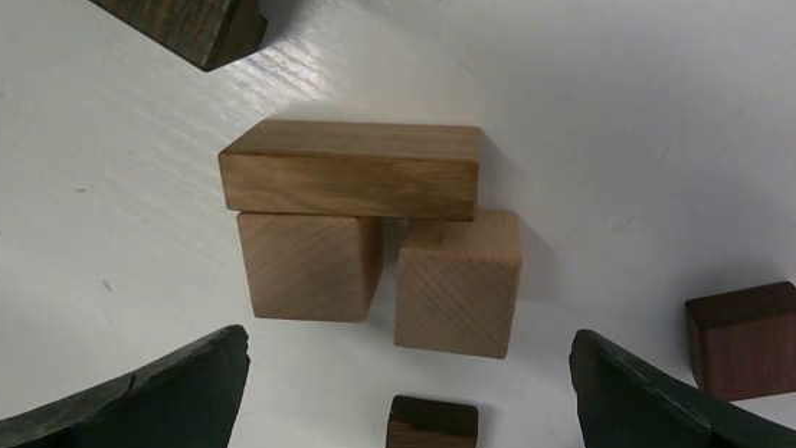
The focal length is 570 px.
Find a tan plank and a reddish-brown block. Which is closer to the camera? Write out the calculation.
Tan plank: at (350, 166), depth ≈ 12.7 cm
Reddish-brown block: at (750, 339), depth ≈ 15.6 cm
Comparison: 12.7 < 15.6
Closer to the camera: tan plank
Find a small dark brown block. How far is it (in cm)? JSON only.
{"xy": [431, 442], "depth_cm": 18.7}
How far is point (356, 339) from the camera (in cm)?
18.6
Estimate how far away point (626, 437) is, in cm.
10.6
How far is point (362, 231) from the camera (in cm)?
13.6
